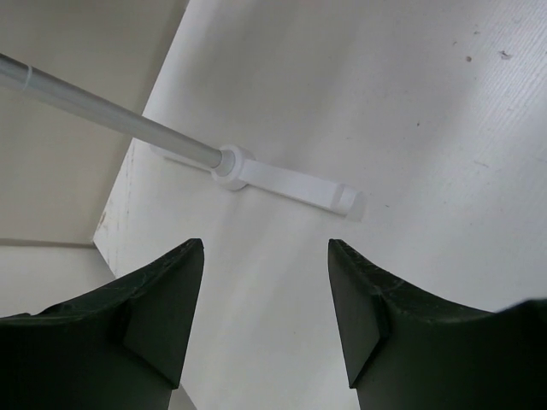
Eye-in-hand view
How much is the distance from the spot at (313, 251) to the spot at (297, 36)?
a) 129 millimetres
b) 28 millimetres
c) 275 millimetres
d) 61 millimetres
c) 275 millimetres
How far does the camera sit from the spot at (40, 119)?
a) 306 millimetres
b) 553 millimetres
b) 553 millimetres
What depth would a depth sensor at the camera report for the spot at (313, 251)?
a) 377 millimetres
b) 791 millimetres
a) 377 millimetres
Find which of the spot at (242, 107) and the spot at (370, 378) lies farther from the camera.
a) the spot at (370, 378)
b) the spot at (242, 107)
b) the spot at (242, 107)
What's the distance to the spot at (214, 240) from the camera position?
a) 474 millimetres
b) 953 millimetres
a) 474 millimetres
